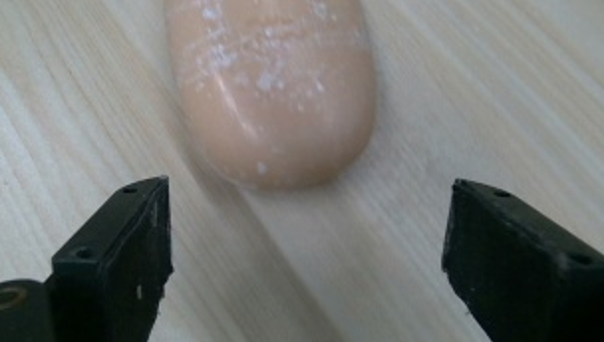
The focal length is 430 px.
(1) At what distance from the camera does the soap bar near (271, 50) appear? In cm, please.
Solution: It's 11.5 cm away.
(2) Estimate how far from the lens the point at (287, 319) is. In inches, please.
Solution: The camera is 5.1 in from the point at (287, 319).
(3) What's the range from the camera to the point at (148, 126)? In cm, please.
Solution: Looks like 13.6 cm.
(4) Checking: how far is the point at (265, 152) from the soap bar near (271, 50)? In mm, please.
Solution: Best guess: 27 mm.
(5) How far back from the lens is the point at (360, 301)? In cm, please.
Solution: The point at (360, 301) sits about 13.3 cm away.
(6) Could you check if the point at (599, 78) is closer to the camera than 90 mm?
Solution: No.
